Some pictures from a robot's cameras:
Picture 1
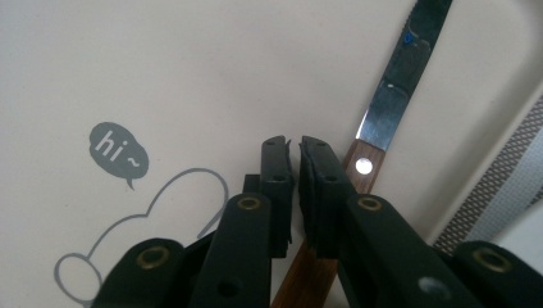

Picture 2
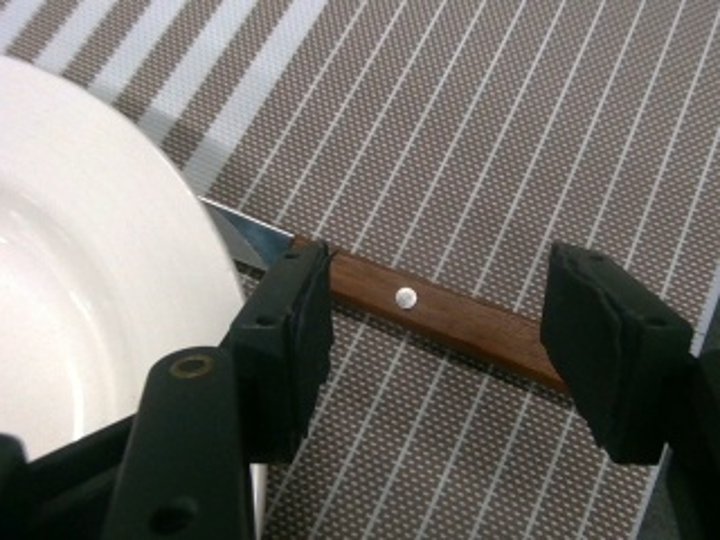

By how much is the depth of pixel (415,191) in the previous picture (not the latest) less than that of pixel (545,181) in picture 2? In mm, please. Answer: 44mm.
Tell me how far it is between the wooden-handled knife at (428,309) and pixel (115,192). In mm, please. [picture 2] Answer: 84mm.
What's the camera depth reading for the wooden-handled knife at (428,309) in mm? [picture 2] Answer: 134mm.
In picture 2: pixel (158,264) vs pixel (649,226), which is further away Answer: Pixel (649,226).
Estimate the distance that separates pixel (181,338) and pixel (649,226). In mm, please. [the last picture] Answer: 137mm.
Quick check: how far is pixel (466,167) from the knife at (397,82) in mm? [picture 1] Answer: 42mm.
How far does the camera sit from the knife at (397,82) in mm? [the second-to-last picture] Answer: 114mm.
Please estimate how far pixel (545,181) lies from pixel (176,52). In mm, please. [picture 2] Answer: 131mm.
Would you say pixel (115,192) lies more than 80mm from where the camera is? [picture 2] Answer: Yes.
